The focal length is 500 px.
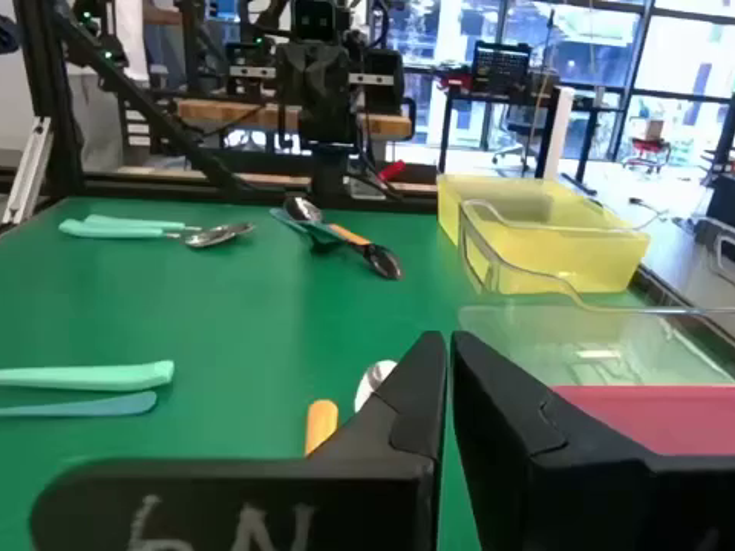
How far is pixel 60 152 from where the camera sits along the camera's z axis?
0.715m

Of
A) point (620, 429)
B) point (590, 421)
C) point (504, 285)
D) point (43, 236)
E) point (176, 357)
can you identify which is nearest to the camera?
point (590, 421)

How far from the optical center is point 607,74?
3814 millimetres

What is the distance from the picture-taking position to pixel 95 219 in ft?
2.075

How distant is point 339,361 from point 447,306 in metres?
0.138

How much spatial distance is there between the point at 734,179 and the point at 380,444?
379.2 centimetres

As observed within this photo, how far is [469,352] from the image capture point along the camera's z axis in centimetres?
9.2

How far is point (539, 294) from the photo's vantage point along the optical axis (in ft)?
1.694

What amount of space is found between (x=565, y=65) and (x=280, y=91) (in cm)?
394.3

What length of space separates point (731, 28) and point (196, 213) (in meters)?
4.759

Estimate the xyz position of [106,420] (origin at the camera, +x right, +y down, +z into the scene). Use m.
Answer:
(-0.164, 0.092, 0.329)

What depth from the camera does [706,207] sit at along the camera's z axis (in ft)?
10.717

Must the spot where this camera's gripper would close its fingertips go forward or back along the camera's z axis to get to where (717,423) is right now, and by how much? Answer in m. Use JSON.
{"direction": "forward", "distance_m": 0.168}

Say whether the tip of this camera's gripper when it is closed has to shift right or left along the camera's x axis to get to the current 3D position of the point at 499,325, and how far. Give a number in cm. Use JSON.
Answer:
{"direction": "right", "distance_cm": 10.1}

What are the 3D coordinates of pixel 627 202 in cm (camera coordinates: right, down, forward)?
(185.4, -51.9, 338.5)

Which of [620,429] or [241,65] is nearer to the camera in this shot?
[620,429]

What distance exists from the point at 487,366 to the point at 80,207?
74.9 cm

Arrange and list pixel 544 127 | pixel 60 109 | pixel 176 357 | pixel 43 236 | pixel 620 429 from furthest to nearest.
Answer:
pixel 544 127
pixel 60 109
pixel 43 236
pixel 176 357
pixel 620 429

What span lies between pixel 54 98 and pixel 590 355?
0.731m

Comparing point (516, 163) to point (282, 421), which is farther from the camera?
point (516, 163)

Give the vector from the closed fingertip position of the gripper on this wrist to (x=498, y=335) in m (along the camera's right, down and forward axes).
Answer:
(0.095, 0.035, 0.318)

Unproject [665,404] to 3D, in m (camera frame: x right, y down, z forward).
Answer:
(0.172, 0.075, 0.272)

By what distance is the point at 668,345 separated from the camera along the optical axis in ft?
1.394

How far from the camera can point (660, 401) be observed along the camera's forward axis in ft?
0.894

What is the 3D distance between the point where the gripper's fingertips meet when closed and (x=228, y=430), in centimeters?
25.1

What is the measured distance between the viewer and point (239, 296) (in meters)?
0.477

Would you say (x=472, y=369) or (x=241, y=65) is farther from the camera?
(x=241, y=65)
